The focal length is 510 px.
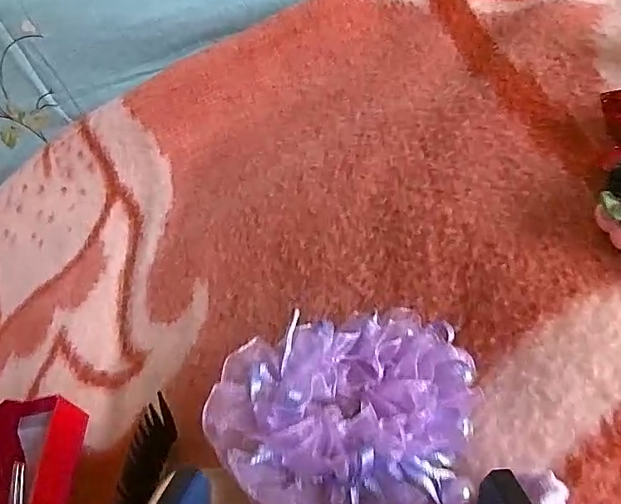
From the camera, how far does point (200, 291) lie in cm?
30.4

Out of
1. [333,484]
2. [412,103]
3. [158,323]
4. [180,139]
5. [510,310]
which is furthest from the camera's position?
[180,139]

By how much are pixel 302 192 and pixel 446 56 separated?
4.97 inches

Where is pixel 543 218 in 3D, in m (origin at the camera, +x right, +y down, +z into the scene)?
(0.089, -0.015, 0.183)

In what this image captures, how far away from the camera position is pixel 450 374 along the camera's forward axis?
14.3 cm

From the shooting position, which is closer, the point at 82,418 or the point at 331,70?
the point at 82,418

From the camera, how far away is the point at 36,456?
281 mm

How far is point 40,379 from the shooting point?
13.58 inches

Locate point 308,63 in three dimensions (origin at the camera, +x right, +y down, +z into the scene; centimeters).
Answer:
(-0.3, -14.1, 36.4)

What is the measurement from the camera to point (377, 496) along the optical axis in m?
0.126

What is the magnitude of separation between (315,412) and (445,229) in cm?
10.7

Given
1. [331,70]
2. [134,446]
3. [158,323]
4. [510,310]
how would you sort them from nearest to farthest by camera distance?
[510,310], [134,446], [158,323], [331,70]

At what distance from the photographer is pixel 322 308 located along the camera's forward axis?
22.9 cm

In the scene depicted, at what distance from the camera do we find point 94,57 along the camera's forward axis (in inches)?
16.82

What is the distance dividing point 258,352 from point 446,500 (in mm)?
73

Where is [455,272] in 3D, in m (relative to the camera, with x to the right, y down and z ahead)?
(0.055, 0.007, 0.192)

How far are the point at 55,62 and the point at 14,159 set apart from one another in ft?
0.422

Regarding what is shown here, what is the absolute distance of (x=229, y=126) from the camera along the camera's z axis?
0.383 metres

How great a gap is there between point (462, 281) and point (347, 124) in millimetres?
147

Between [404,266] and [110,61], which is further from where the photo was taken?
[110,61]

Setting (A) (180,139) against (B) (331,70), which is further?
(A) (180,139)

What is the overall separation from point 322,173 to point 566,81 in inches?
5.50

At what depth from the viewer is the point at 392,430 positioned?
128 millimetres
